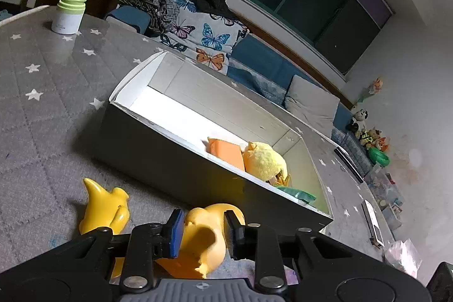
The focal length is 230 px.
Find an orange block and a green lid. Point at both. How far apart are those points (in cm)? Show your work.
Orange block: at (227, 150), depth ≈ 30.5 cm
Green lid: at (73, 1), depth ≈ 31.7 cm
Offset across the image ≈ 40.2 cm
Depth offset = 31.7 - 30.5 = 1.2 cm
Total distance = √(offset across the image² + depth offset²) = √(40.2² + 1.2²) = 40.2 cm
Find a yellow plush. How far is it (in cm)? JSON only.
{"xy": [265, 161], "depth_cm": 29.4}
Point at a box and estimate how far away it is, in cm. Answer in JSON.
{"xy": [171, 152], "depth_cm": 19.6}
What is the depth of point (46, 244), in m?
0.14
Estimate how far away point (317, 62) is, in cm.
242.2
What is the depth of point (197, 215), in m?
0.18
